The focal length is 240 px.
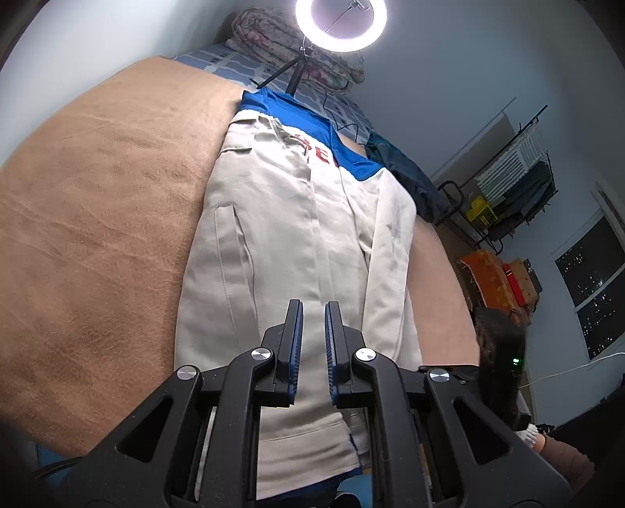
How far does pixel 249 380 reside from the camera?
64mm

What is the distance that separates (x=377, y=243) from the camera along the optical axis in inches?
14.65

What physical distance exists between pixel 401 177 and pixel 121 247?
65.3 centimetres

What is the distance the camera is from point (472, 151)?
2050 mm

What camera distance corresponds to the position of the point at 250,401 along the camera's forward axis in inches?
2.20

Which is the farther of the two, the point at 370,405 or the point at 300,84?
the point at 300,84

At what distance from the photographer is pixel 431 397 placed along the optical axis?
59 mm

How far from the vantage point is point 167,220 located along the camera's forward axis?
225mm

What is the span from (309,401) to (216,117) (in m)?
0.465

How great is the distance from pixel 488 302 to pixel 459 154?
1.566 metres

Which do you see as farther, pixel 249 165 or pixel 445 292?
pixel 445 292

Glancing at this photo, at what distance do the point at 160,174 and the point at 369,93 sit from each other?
179.0 cm

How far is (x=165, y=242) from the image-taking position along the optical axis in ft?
0.693

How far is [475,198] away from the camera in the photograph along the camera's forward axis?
2202 millimetres

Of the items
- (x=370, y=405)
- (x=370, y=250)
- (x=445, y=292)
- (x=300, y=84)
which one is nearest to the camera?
(x=370, y=405)

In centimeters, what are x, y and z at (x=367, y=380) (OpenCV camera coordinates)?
(1.9, 4.5, 7.2)

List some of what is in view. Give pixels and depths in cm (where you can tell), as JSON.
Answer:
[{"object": "large off-white jacket", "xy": [297, 242], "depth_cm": 29.1}, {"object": "tan blanket", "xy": [97, 234]}]

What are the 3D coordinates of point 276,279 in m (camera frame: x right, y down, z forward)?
(-0.036, 0.031, 0.246)
